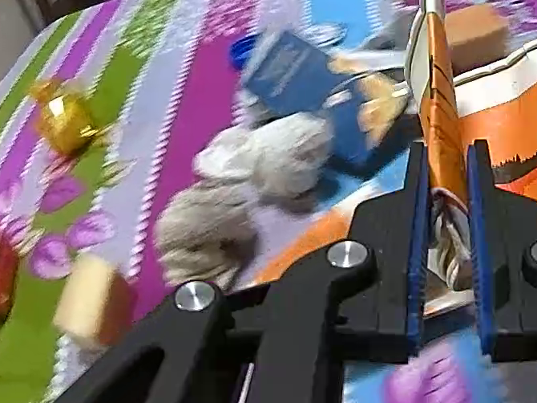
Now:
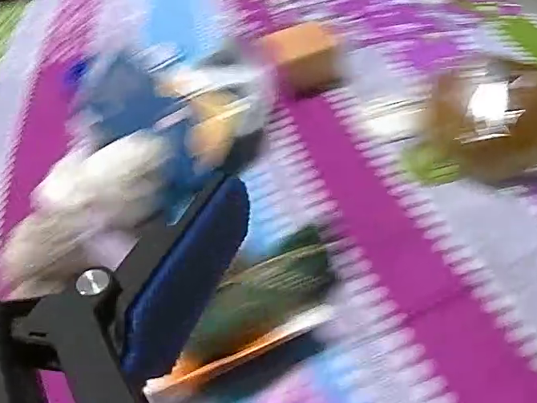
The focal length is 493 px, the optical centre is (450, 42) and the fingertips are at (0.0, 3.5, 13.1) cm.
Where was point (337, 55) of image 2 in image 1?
[501, 39]
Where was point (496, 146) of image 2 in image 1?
out of view
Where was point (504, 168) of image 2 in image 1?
out of view
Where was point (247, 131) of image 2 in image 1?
[413, 110]
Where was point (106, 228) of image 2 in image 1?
[266, 199]
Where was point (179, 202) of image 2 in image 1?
[341, 176]
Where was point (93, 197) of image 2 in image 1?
[256, 170]
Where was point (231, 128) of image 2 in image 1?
[402, 106]
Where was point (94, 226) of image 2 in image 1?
[254, 198]
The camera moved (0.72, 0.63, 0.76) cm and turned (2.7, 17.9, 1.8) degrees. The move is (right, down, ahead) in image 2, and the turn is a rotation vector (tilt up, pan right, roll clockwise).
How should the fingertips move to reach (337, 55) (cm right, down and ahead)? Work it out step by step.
Match in image 1: (501, 39)
Lens distortion: too large to triangulate
Depth ≈ 34.5 cm
Right of the camera ≈ -8.1 cm
Down from the camera ≈ 0.9 cm
Offset = (right, down, depth) − fingertips = (-8.1, 0.9, 34.5) − (0.0, 3.5, 13.1) = (-8.1, -2.6, 21.4) cm
Between the fingers? no
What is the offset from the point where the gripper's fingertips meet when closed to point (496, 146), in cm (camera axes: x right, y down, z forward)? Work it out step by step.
Match in image 1: out of view, so can't triangulate
Depth ≈ 26.6 cm
Right of the camera = (x − centre x) × depth / focal length = (496 − 450) × 26.6 / 493 = 2.5 cm
Down from the camera = (y − centre y) × depth / focal length = (146 − 42) × 26.6 / 493 = 5.6 cm
Offset = (right, down, depth) − fingertips = (2.5, 5.6, 26.6) − (0.0, 3.5, 13.1) = (2.5, 2.1, 13.5) cm
Between the fingers? no
